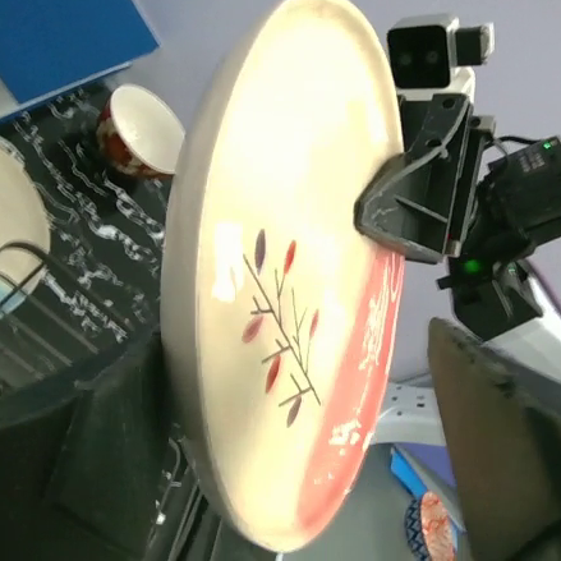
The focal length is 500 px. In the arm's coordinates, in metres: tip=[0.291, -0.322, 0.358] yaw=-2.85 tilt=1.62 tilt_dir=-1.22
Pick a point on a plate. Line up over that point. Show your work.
Plate: pixel (281, 299)
Spot straight below the gripper: (257, 347)
Gap right in the picture ≈ 0.005 m
Gap up in the picture ≈ 0.020 m
Picture right, in the arm's axes = (cos(yaw), sin(yaw)) = (cos(-2.85), sin(-2.85)) = (-0.958, -0.287)
Picture up, in the arm's axes = (-sin(yaw), cos(yaw)) = (0.287, -0.958)
Move = gap right × picture right + gap up × picture up = 0.005 × (-0.958, -0.287) + 0.020 × (0.287, -0.958) = (0.001, -0.021) m
Target = tip + move = (0.291, -0.322) + (0.001, -0.021) = (0.292, -0.343) m
Length of the move = √(0.001² + (-0.021)²) = 0.021 m
Lined up already (within 0.02 m)? 0.021 ≥ 0.02, so no
